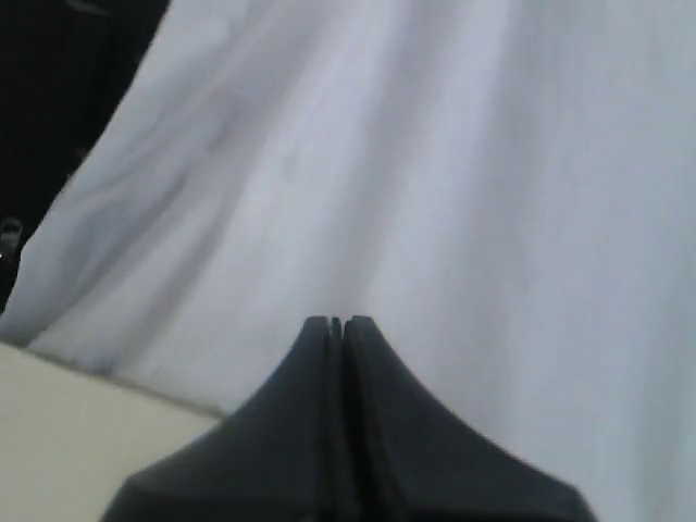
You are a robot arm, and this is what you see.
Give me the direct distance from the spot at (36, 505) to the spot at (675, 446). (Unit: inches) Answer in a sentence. The distance from the spot at (36, 505) to the spot at (675, 446) is 31.4 inches.
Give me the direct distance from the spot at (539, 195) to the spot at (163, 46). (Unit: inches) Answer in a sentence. The distance from the spot at (539, 195) to the spot at (163, 46) is 20.1 inches.
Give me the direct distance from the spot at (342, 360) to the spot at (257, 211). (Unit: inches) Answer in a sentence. The distance from the spot at (342, 360) to the spot at (257, 211) is 22.9 inches.
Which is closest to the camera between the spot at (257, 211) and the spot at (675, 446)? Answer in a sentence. Of the spot at (257, 211) and the spot at (675, 446), the camera is closer to the spot at (257, 211).
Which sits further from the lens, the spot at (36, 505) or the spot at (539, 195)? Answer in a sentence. In terms of distance to the camera, between the spot at (539, 195) and the spot at (36, 505) the larger belongs to the spot at (539, 195).
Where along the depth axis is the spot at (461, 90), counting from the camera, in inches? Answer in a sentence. Looking through the camera, the spot at (461, 90) is about 26.7 inches away.
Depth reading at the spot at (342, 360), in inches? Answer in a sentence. The estimated depth of the spot at (342, 360) from the camera is 3.9 inches.
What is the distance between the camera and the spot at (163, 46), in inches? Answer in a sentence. The camera is separated from the spot at (163, 46) by 26.3 inches.
